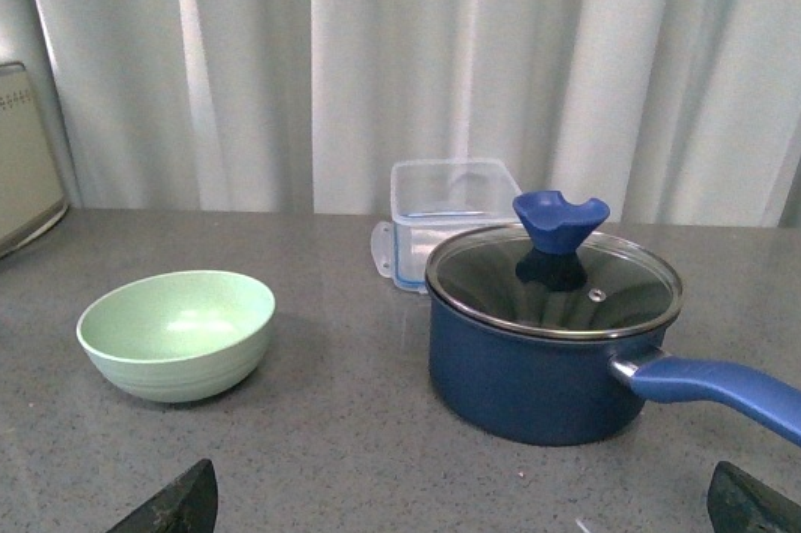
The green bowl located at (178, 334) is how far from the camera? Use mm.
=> Approx. 484 mm.
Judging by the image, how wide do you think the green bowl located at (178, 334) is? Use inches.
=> Approx. 4.9 in.
